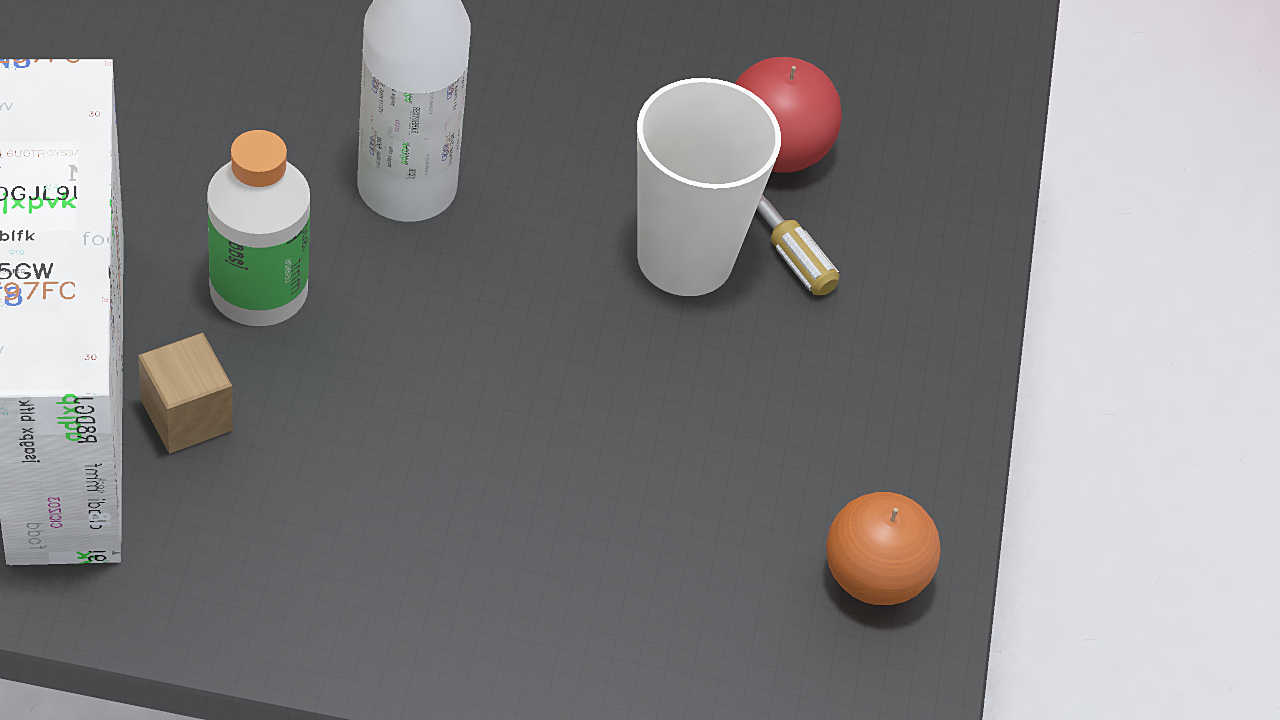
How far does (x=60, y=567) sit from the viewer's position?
1532 mm

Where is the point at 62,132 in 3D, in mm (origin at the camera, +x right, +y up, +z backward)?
(-305, 120, -1508)

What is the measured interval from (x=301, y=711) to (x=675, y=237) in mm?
352

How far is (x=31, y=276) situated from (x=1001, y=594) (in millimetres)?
1075

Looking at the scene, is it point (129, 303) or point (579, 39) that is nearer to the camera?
point (129, 303)

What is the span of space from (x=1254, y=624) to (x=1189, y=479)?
0.14 m

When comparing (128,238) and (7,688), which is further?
(7,688)

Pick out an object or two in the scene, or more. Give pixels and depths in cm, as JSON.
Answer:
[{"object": "screwdriver", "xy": [800, 251], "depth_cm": 169.1}, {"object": "block", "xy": [186, 392], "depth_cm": 155.2}]

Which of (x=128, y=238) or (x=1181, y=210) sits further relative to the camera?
(x=1181, y=210)

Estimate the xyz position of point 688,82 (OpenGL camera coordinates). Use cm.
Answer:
(2.8, 15.9, -163.3)

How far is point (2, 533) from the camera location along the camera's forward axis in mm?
1503

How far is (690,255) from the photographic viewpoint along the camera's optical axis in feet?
5.41

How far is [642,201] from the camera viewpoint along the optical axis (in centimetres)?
163.9

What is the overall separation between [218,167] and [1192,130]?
120.5cm

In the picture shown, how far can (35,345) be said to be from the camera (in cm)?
142.5

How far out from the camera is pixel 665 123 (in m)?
1.65

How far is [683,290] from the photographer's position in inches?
66.20

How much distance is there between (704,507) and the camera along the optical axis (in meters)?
1.60
